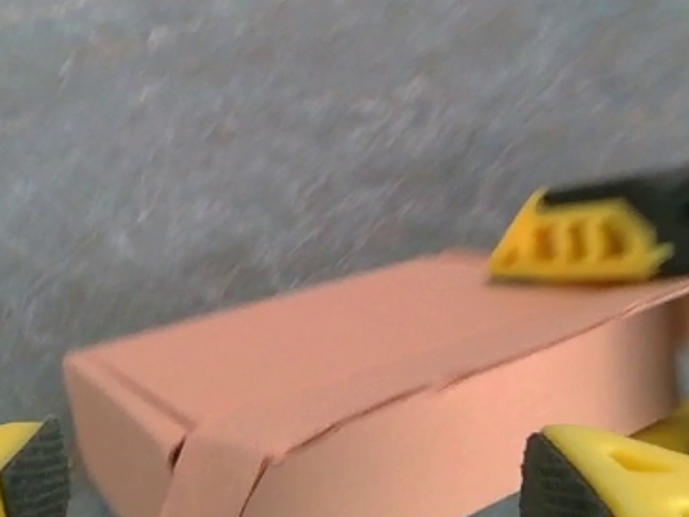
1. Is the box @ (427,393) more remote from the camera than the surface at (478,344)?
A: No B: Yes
A
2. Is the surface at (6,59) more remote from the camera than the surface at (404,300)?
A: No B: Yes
B
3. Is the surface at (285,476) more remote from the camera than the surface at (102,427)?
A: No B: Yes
A
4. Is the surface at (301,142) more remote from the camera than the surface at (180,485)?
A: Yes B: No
A
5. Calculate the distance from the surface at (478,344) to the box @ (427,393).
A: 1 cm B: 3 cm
B
